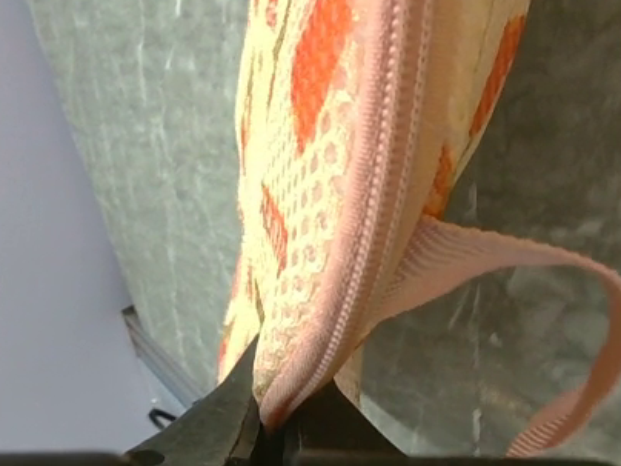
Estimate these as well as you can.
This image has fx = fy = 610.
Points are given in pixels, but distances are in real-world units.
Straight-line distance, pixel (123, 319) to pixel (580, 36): 69.3 centimeters.
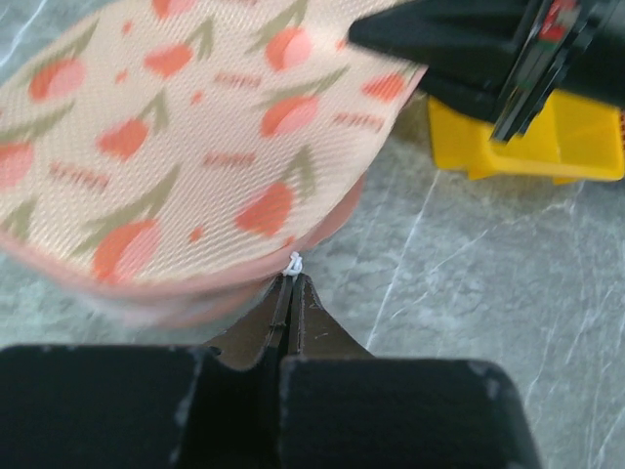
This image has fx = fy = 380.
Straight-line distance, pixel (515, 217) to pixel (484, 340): 13.7 centimeters.
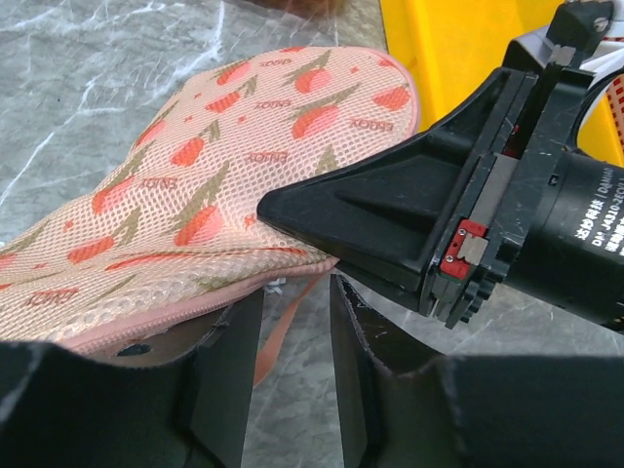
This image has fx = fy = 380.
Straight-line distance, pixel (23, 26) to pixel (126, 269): 22.8 centimeters.
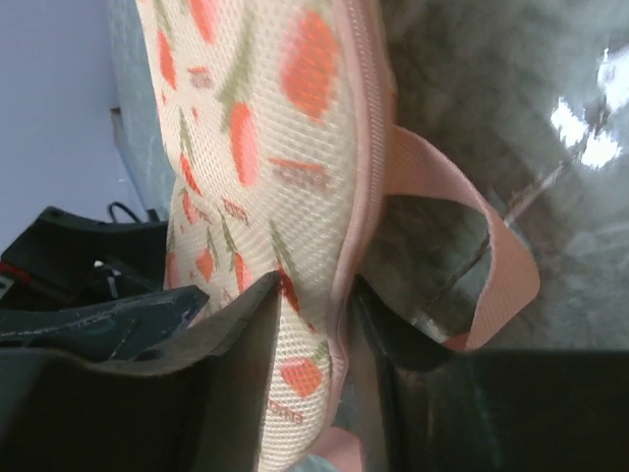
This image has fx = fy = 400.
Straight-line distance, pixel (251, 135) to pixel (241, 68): 1.9 centimeters.
